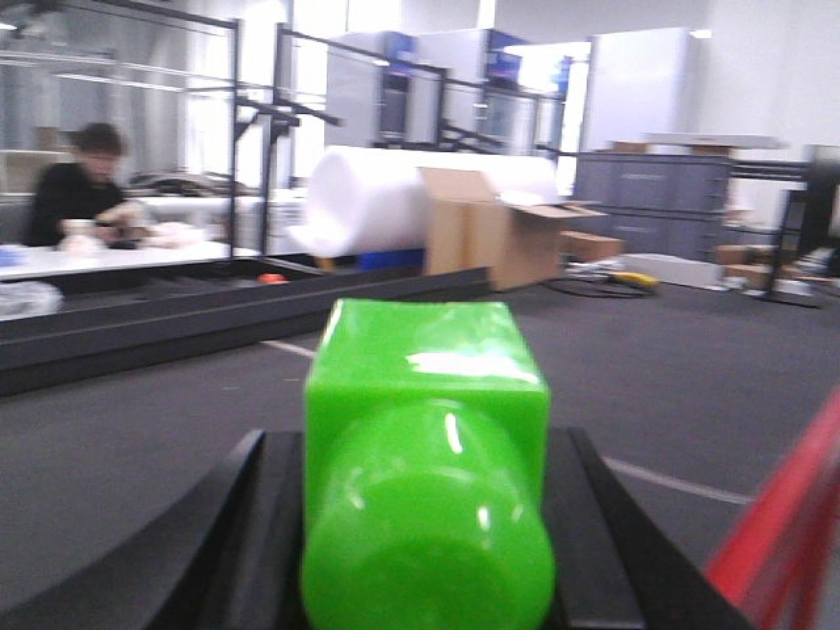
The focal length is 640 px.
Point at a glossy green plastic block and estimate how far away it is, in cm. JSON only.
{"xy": [425, 381], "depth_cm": 9.7}
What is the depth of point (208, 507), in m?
0.085
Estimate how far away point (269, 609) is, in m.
0.080
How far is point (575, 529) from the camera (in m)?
0.089
